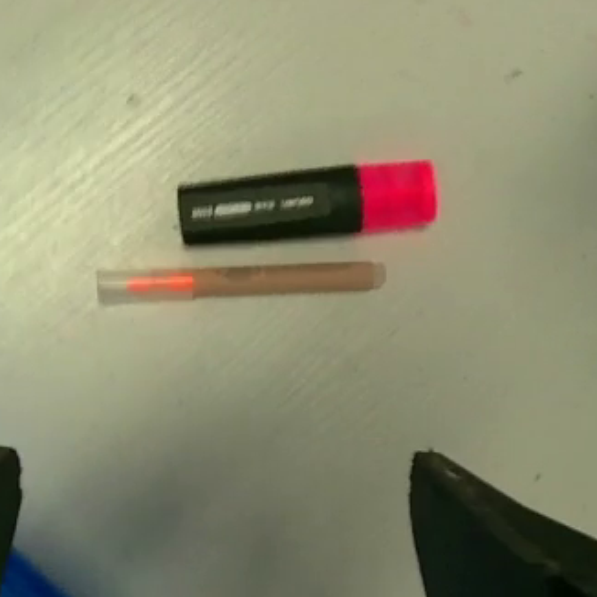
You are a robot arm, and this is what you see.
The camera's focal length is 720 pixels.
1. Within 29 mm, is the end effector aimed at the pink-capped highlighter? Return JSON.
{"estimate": false}
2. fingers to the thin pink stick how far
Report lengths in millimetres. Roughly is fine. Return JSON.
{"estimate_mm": 162}
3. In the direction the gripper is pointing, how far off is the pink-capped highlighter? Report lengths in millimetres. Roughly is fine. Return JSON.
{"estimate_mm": 157}
